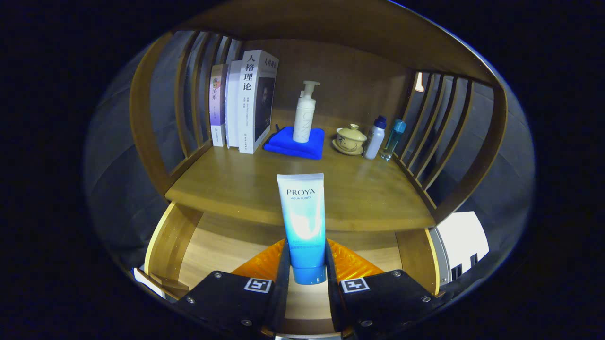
Locate the blue tube in 3D relative to the camera. Output x, y, z in millimeters, where the axes are x right, y down, z forward.
=> [-3, 43, 120]
Could you estimate the x, y, z coordinates of the small lidded cup relative to the camera? I'd like them in millimeters, and the axes are x right, y down, z forward.
=> [107, -105, 356]
